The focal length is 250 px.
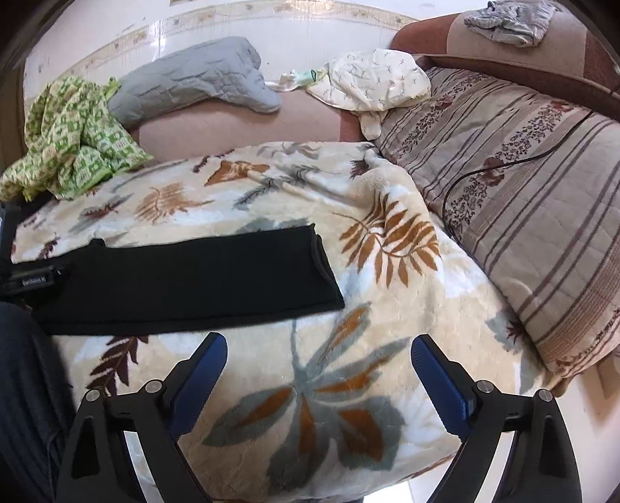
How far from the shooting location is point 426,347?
92 millimetres

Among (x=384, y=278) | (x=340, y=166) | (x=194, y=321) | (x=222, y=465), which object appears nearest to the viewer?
(x=222, y=465)

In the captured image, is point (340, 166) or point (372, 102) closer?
point (340, 166)

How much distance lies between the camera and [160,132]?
574 millimetres

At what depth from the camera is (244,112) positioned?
598mm

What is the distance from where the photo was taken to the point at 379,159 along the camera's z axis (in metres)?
0.381

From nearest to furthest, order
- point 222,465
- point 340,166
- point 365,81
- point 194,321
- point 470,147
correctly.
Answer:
point 222,465 → point 194,321 → point 470,147 → point 340,166 → point 365,81

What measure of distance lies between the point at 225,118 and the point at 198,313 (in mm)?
616

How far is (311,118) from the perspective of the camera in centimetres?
63.3

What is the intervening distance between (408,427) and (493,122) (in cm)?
43.9

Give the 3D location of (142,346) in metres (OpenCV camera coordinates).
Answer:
(-0.144, 0.077, 0.161)

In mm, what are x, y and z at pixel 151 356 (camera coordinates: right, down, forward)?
(-131, 83, 156)

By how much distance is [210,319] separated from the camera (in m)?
0.181

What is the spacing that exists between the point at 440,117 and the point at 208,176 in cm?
50.0

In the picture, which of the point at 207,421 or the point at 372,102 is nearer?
the point at 207,421

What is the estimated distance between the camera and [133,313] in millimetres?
177

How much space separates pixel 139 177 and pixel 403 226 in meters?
0.601

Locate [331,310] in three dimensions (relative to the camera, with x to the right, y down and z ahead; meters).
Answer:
(0.018, 0.047, 0.193)

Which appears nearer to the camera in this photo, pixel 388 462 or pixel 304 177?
pixel 388 462

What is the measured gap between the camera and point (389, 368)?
0.523 feet

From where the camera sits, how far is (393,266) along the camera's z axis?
0.234 metres

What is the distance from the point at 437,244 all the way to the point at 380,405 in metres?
0.163

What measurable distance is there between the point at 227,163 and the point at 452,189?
43.5cm
